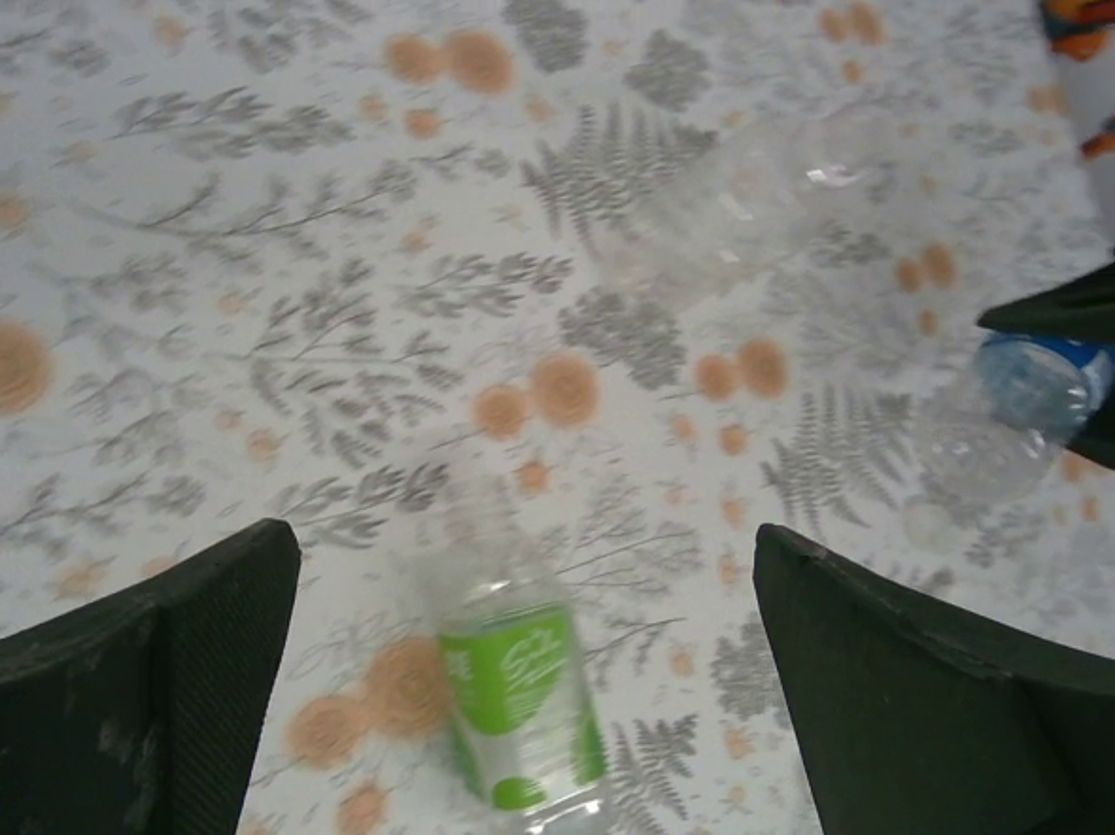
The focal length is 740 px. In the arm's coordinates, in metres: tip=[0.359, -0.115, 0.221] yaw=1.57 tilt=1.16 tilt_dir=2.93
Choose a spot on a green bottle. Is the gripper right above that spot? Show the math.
Green bottle: pixel (514, 698)
Going straight down, the gripper lands at: (331, 584)
Error right in the picture ≈ 0.067 m
Error up in the picture ≈ -0.046 m
Picture right, in the arm's axes = (cos(yaw), sin(yaw)) = (cos(1.57), sin(1.57)) = (0.001, 1.000)
Picture up, in the arm's axes = (-sin(yaw), cos(yaw)) = (-1.000, 0.001)
Move = error right × picture right + error up × picture up = 0.067 × (0.001, 1.000) + (-0.046) × (-1.000, 0.001) = (0.046, 0.067) m
Goal = tip + move = (0.359, -0.115) + (0.046, 0.067) = (0.405, -0.048) m
Length of the move = √(0.046² + 0.067²) = 0.081 m
Lined up (within 0.02 m)? 0.081 ≥ 0.02, so no
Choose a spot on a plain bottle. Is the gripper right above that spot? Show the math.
Plain bottle: pixel (751, 197)
Going straight down, the gripper lands at: (331, 584)
Error right in the picture ≈ 0.260 m
Error up in the picture ≈ 0.261 m
Picture right, in the arm's axes = (cos(yaw), sin(yaw)) = (cos(1.57), sin(1.57)) = (0.001, 1.000)
Picture up, in the arm's axes = (-sin(yaw), cos(yaw)) = (-1.000, 0.001)
Move = error right × picture right + error up × picture up = 0.260 × (0.001, 1.000) + 0.261 × (-1.000, 0.001) = (-0.261, 0.260) m
Goal = tip + move = (0.359, -0.115) + (-0.261, 0.260) = (0.098, 0.145) m
Length of the move = √((-0.261)² + 0.260²) = 0.368 m
Lined up (within 0.02 m)? 0.368 ≥ 0.02, so no
